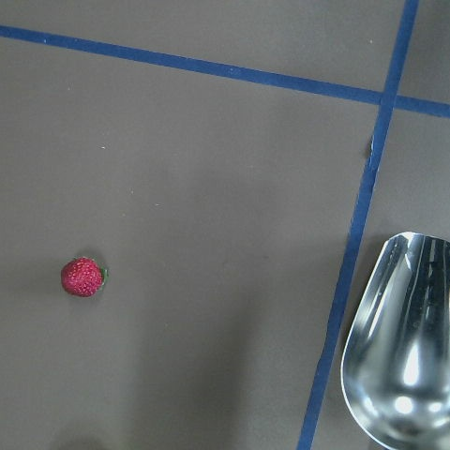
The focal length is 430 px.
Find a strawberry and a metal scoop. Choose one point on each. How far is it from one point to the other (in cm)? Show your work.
Strawberry: pixel (82, 277), depth ≈ 33.9 cm
Metal scoop: pixel (418, 366), depth ≈ 30.5 cm
Difference across the image ≈ 25.3 cm
Depth difference = 33.9 - 30.5 = 3.4 cm
Straight-line distance = √(difference across the image² + depth difference²) = √(25.3² + 3.4²) = 25.5 cm
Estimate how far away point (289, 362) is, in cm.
33.7
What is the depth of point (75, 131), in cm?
36.8
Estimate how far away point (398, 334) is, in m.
0.311
